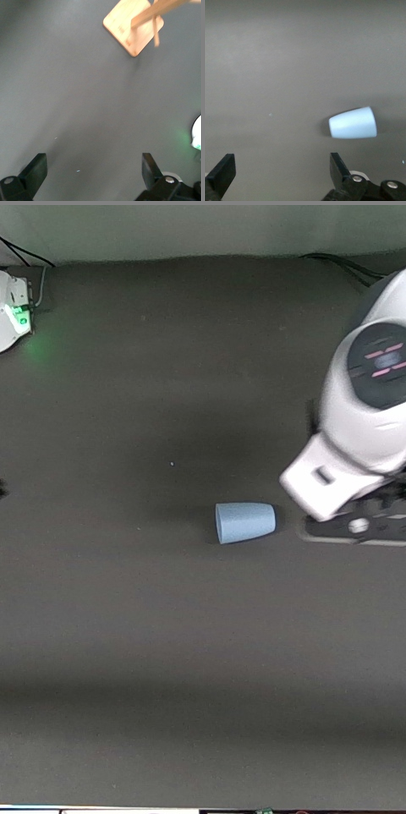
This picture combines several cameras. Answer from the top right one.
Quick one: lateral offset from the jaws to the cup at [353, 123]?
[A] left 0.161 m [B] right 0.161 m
B
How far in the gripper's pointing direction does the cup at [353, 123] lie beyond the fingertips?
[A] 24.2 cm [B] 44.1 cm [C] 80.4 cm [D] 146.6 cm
A
